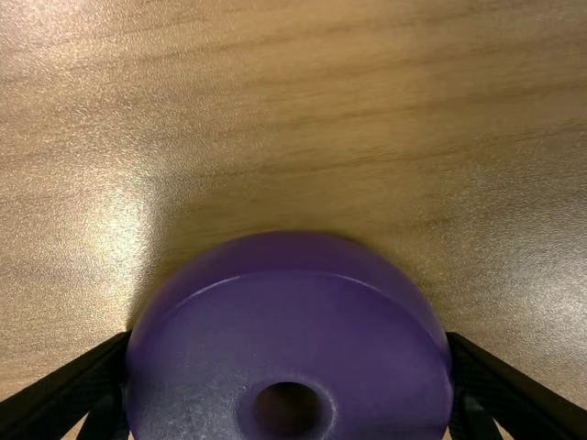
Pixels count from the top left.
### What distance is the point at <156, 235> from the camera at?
88 millimeters

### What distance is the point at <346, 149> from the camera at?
82 millimeters

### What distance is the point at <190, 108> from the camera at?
79 millimeters

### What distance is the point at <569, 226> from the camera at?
89 millimeters

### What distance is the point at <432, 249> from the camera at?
90 millimeters

